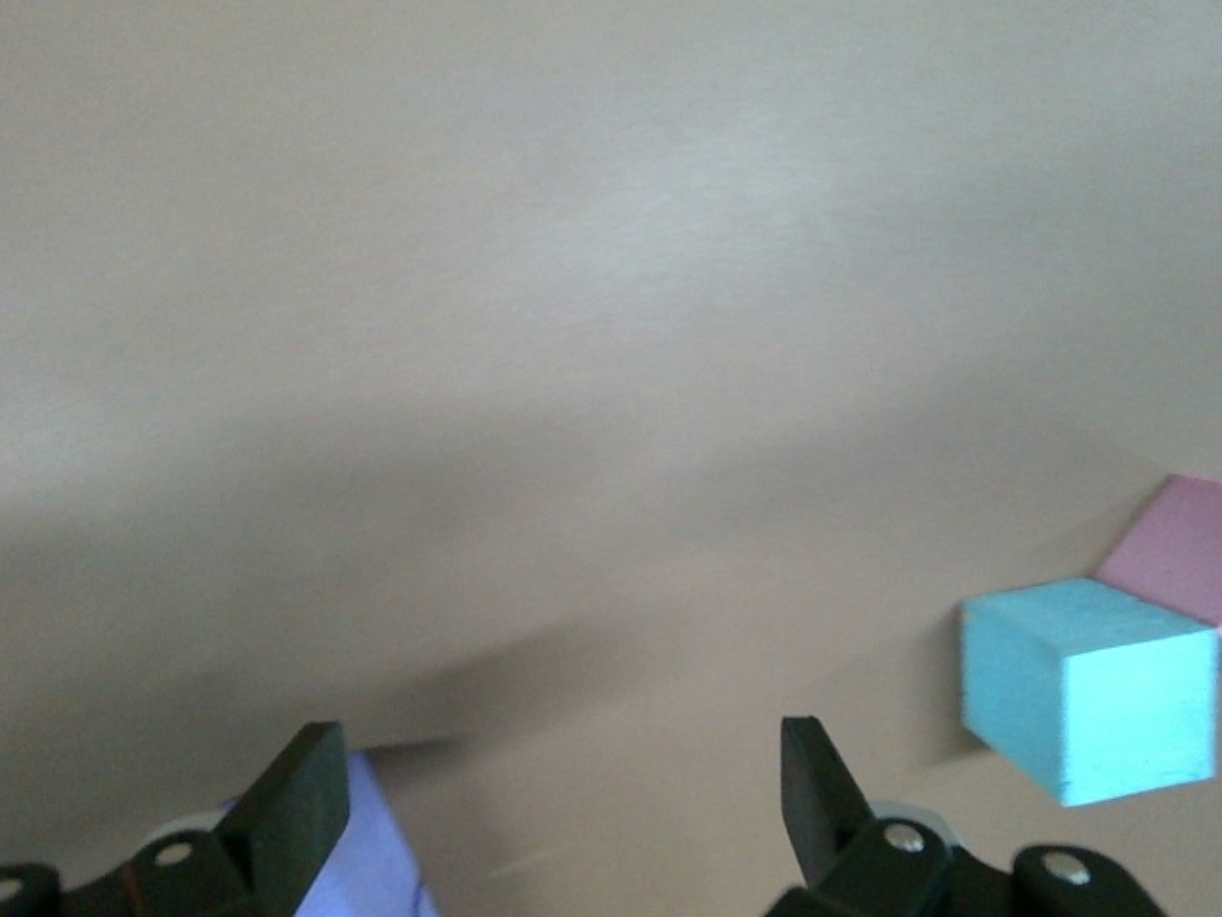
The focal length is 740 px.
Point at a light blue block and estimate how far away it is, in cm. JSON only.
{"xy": [1089, 679], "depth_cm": 26.0}
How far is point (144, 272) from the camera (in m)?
0.247
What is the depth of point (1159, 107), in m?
0.289
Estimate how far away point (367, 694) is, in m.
0.279
